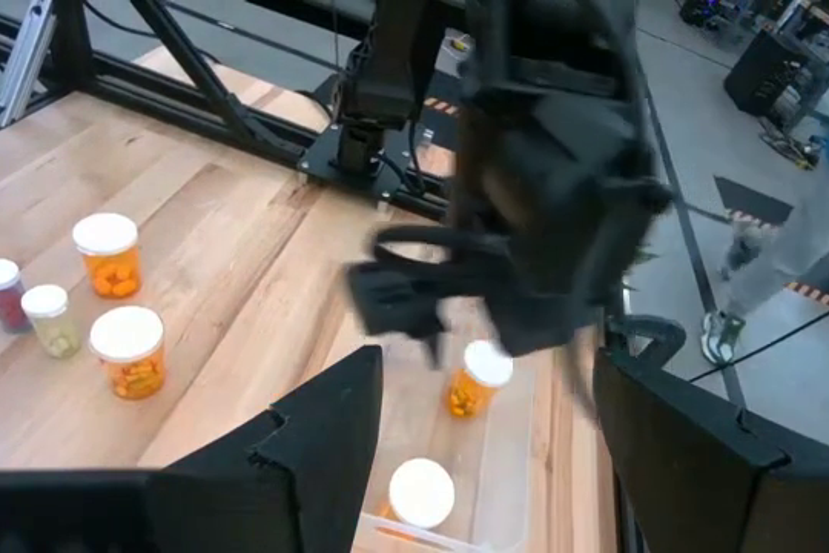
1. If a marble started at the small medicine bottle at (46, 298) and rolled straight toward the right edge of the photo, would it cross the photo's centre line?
yes
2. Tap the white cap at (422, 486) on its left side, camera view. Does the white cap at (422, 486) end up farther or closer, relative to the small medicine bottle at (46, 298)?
farther
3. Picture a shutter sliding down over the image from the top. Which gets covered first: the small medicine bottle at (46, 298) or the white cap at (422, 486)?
the small medicine bottle
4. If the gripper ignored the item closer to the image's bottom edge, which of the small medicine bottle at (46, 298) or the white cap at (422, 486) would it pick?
the small medicine bottle
